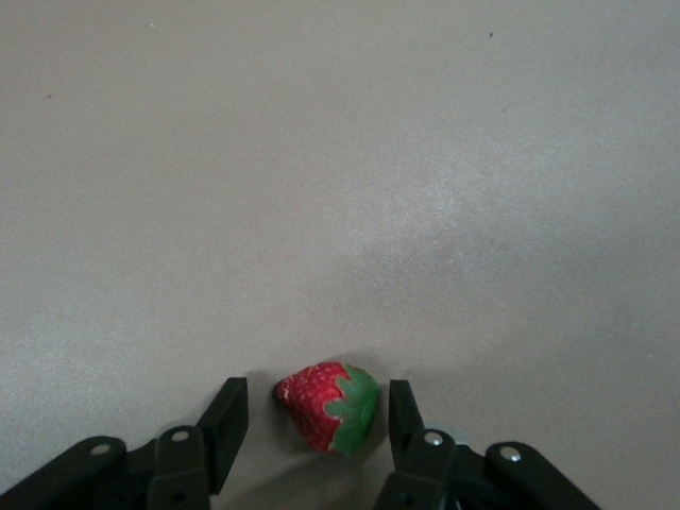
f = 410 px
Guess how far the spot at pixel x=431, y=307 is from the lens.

16.7 centimeters

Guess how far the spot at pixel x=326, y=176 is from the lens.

17.1 centimeters

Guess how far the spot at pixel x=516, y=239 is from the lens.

17.4 centimeters

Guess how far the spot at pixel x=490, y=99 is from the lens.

18.3 centimeters

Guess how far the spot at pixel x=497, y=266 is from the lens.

17.2 centimeters

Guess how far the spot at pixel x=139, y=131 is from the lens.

16.7 centimeters

